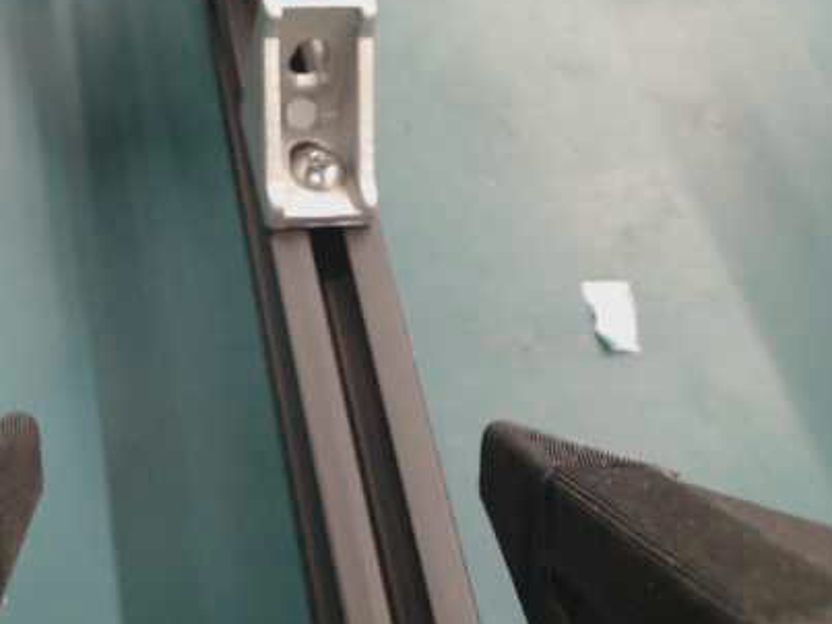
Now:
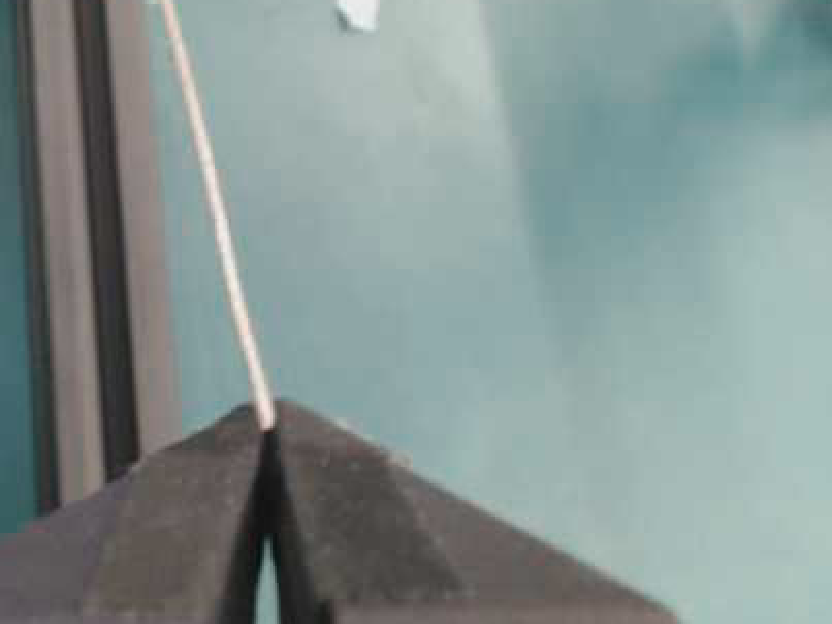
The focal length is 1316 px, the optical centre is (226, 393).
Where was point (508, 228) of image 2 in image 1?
out of view
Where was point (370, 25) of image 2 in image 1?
[635, 347]
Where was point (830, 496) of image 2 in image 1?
out of view
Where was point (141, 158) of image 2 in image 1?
[437, 529]
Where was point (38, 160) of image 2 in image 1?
[327, 546]
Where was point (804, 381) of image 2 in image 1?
out of view
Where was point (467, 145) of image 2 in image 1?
[768, 461]
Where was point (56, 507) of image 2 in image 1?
on the gripper
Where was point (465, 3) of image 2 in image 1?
[731, 309]
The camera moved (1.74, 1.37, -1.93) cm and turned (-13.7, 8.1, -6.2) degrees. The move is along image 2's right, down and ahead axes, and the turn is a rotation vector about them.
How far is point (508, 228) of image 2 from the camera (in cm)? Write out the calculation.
Same point in image 1: out of view, so can't triangulate
Depth by eye ≈ 27.8 cm
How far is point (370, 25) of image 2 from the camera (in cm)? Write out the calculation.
Same point in image 1: (635, 347)
Lens distortion: small
With the camera's turn undone = (635, 347) rotated by (13.7, -8.1, 6.2) degrees = (468, 66)
Shift in x = 468 - 370 = 98 px
Pixels from centre = 468 - 226 = 242 px
Depth = (focal length · move right - pixels from centre · move ahead) / shift = (1316 · 1.74 - 242 · (-1.93)) / 98 = (2289.84 - (-467.06)) / 98 = 2756.9 / 98 = 28.1 cm
